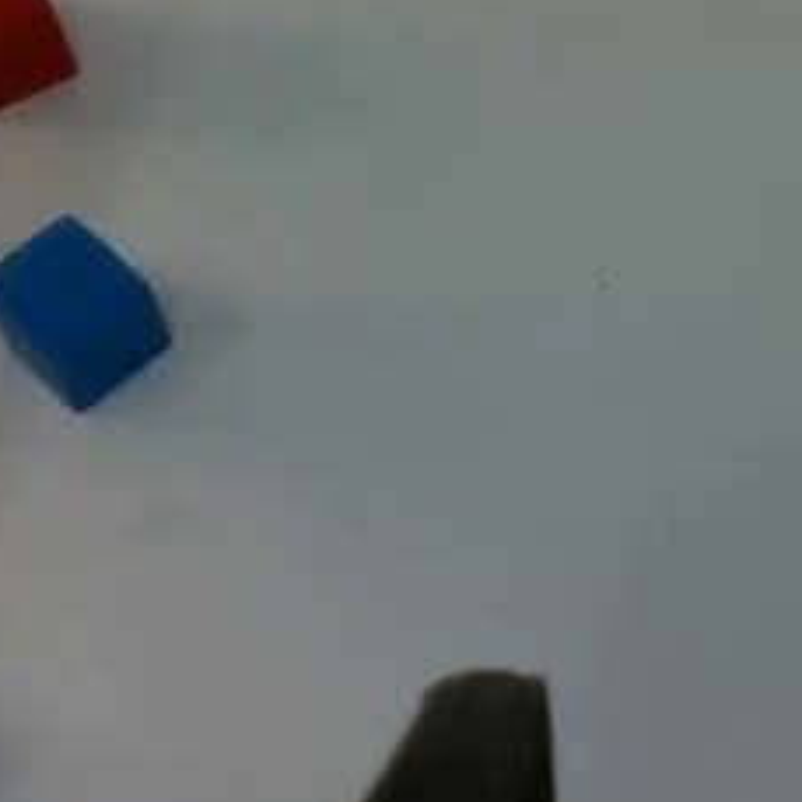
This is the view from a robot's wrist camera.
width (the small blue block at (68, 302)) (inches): 1.2
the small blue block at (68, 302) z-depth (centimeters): 48.5
